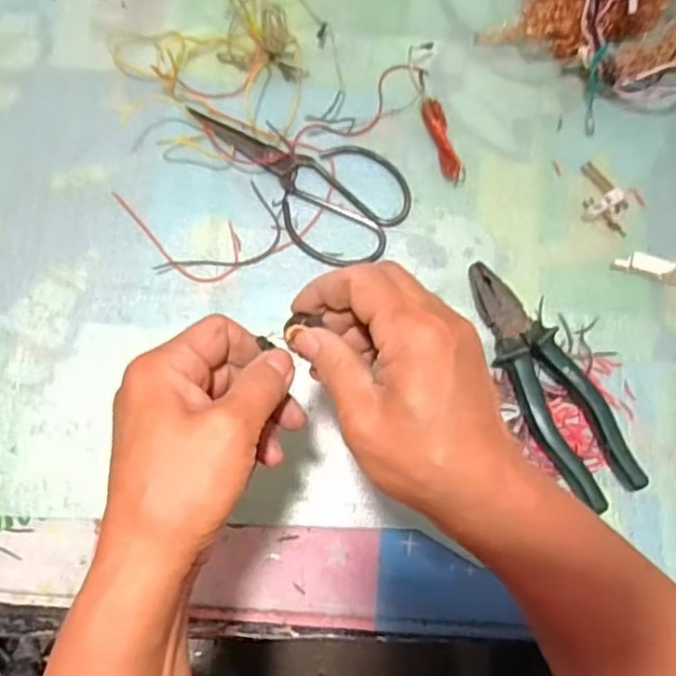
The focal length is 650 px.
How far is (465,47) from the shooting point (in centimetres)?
56.6

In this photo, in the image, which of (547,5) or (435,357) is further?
(547,5)

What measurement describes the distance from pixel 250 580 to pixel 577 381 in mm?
275

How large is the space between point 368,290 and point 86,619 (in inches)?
6.79

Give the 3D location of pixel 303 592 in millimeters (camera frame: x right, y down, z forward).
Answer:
(-25, 179, 458)

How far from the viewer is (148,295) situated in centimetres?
51.4

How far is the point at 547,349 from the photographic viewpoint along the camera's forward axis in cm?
47.9

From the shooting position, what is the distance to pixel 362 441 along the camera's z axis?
27.6 cm

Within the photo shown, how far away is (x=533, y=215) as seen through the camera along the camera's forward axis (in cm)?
53.3

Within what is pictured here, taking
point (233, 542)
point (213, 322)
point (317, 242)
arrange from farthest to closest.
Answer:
point (317, 242), point (233, 542), point (213, 322)

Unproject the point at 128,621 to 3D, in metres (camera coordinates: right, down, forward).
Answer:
(-0.079, 0.107, 0.244)

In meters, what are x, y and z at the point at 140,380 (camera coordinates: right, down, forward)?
(-0.084, 0.018, 0.276)

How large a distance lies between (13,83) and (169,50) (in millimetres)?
135

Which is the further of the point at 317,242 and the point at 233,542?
the point at 317,242

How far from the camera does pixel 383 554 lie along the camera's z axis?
18.20 inches

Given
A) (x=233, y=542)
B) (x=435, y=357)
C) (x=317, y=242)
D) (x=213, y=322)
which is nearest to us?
(x=435, y=357)

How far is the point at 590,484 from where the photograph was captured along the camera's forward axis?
0.46 m

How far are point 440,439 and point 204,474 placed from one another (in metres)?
0.10

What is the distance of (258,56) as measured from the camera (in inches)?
21.75

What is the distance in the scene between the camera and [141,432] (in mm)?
263

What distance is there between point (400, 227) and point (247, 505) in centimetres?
24.7

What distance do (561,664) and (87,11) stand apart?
60.8cm

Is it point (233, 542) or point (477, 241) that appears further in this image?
point (477, 241)
